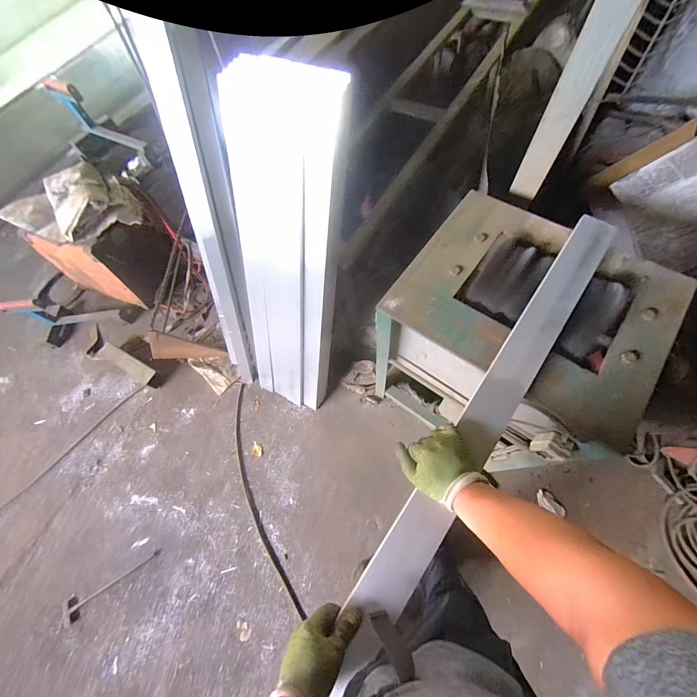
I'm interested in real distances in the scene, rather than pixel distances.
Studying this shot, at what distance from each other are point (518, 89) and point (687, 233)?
56.46 inches

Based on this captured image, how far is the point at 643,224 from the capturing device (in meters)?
1.201

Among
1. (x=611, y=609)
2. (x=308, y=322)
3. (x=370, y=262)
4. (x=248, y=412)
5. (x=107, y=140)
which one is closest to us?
(x=611, y=609)

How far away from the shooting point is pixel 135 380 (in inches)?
60.83

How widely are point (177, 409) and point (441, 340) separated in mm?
1338

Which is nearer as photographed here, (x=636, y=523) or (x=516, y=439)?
(x=516, y=439)

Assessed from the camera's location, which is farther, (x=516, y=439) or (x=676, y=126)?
(x=676, y=126)

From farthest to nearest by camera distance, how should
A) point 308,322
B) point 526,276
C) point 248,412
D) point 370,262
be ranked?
point 248,412
point 370,262
point 308,322
point 526,276

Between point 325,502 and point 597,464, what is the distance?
1.087 meters

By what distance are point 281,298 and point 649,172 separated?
1.495 meters

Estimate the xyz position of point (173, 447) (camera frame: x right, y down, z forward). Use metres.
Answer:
(-0.817, 0.461, 1.406)

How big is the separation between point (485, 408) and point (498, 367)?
0.310 feet

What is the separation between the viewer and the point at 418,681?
366mm

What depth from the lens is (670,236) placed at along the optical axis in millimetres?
1155

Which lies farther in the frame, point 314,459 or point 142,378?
point 142,378

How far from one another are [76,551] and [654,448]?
2460mm

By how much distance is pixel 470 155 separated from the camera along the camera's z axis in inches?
55.87

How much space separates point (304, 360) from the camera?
1234 millimetres

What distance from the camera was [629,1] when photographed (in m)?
0.581

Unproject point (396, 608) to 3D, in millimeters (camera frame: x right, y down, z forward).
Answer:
(81, 434, 503)

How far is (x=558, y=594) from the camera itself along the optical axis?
1.008 ft

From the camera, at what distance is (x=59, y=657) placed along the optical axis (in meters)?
1.115

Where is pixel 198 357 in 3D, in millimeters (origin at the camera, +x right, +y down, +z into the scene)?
(-783, 47, 1567)
